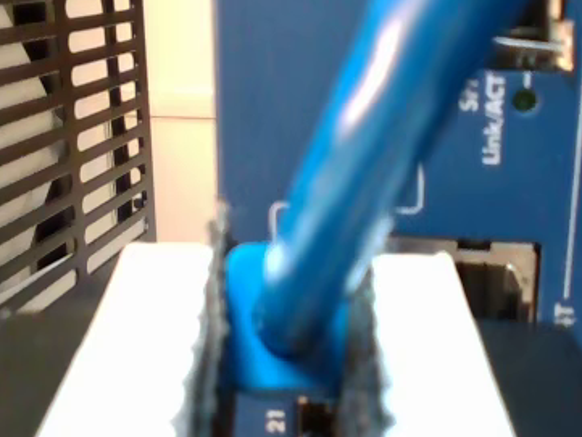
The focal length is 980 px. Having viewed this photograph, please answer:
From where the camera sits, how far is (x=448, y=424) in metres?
0.075

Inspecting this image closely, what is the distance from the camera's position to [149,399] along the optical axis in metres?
0.079

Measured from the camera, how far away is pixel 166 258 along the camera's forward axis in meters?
0.105

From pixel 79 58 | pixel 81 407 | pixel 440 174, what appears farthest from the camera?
pixel 79 58

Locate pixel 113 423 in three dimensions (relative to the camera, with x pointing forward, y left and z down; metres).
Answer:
(0.076, 0.014, 0.016)

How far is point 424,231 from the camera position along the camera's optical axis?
0.353 ft

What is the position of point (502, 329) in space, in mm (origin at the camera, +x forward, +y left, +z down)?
(91, -20, 10)

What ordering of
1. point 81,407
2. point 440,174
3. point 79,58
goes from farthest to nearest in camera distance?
1. point 79,58
2. point 440,174
3. point 81,407

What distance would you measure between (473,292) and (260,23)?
3.7 centimetres

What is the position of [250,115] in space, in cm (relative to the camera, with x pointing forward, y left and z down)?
(10.7, 0.4, -1.1)

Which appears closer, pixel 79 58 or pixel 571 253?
pixel 571 253

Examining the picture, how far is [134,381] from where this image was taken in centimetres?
8.1

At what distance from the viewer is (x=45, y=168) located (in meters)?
0.413

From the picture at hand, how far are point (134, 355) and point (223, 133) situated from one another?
32mm

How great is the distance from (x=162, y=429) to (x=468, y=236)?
45mm

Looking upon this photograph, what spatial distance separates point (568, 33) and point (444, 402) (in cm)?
4.2

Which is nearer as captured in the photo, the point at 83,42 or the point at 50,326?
the point at 50,326

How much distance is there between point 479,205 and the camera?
105mm

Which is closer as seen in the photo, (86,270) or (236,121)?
(236,121)

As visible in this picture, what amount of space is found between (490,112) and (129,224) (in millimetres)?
424

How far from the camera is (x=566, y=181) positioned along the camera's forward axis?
0.335ft

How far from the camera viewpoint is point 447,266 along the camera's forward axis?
0.102 m
